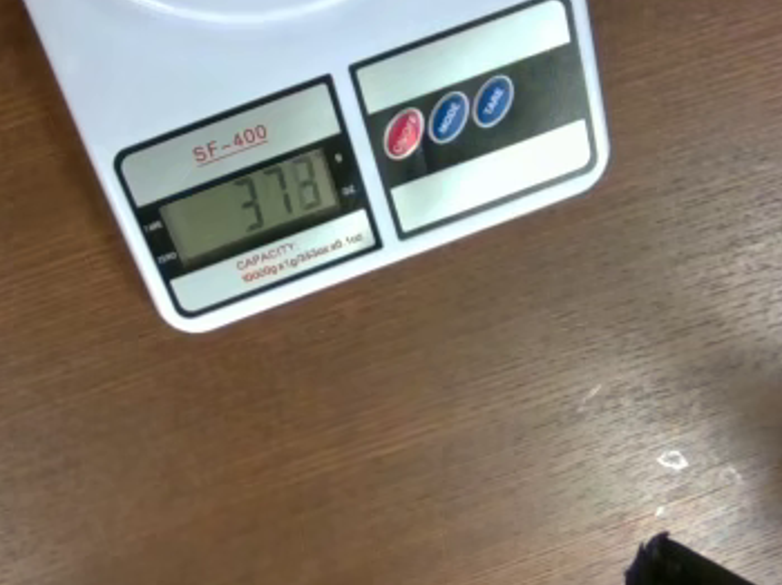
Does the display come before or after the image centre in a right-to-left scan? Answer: after
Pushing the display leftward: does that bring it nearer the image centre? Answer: no
